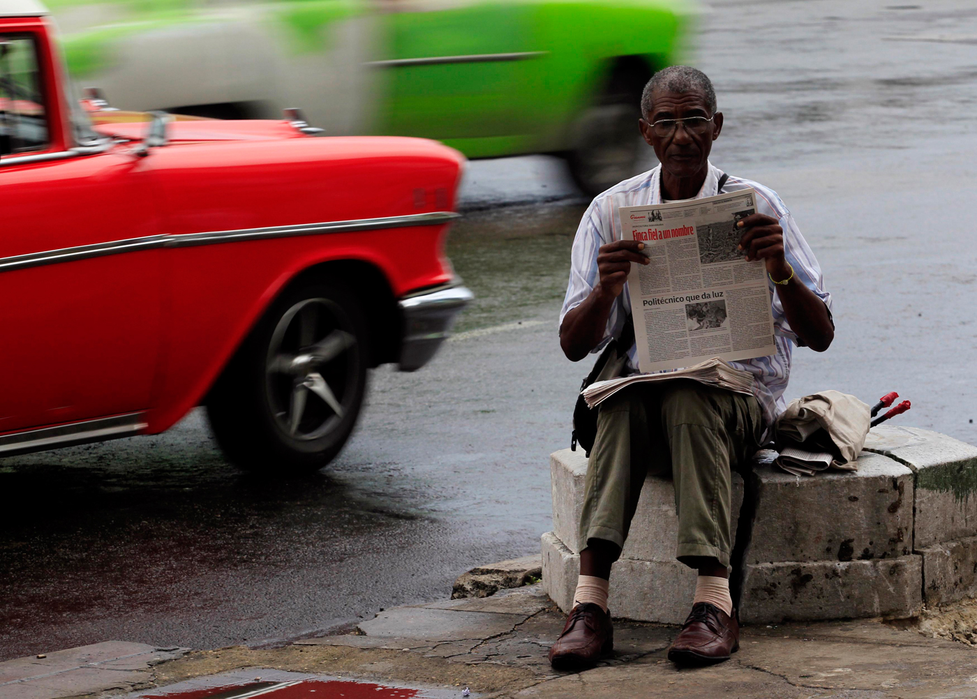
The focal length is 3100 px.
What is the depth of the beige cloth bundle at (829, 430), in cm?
800.8
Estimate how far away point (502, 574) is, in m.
9.41
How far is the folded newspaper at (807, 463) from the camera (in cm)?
791.4
